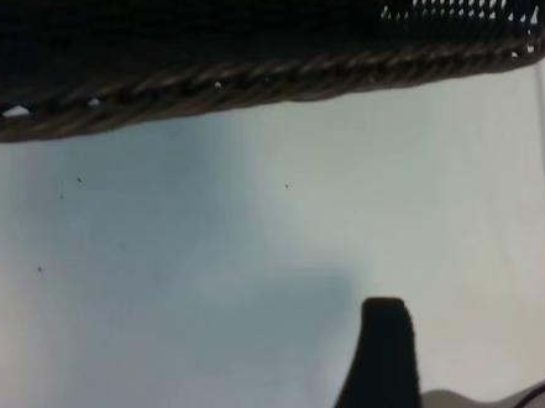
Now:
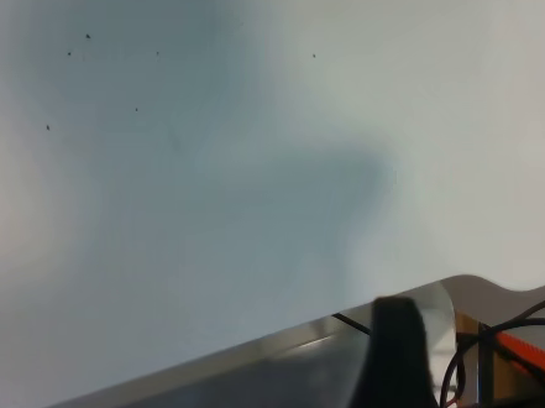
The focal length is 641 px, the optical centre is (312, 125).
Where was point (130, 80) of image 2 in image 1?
[118, 215]
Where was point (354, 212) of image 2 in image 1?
[329, 332]
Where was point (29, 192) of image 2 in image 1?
[16, 332]
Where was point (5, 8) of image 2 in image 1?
[3, 153]
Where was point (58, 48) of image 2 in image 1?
[51, 188]
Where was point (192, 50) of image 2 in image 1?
[176, 183]
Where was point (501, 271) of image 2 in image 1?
[470, 383]
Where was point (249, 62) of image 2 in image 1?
[228, 192]
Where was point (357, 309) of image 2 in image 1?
out of view
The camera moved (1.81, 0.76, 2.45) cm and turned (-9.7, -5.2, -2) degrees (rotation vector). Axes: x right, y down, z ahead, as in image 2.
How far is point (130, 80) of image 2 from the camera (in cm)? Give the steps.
Same point in image 1: (118, 215)
Lens distortion: small
Without the rotation = (118, 215) rotated by (9.7, 5.2, 2) degrees = (180, 99)
Shift in x = 180 - 130 = 50 px
Pixels from centre = 180 - 312 = -132 px
Depth = (focal length * move right - pixels from centre * move ahead) / shift = (641 * 1.81 - (-132) * 2.45) / 50 = (1160.21 - (-323.4)) / 50 = 1483.61 / 50 = 29.7 cm
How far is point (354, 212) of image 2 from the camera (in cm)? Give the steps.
Same point in image 1: (329, 332)
Lens distortion: small
Without the rotation = (329, 332) rotated by (9.7, 5.2, 2) degrees = (381, 220)
Shift in x = 381 - 354 = 27 px
Pixels from centre = 381 - 312 = 69 px
Depth = (focal length * move right - pixels from centre * move ahead) / shift = (641 * 1.81 - 69 * 2.45) / 27 = (1160.21 - 169.05) / 27 = 991.16 / 27 = 36.7 cm
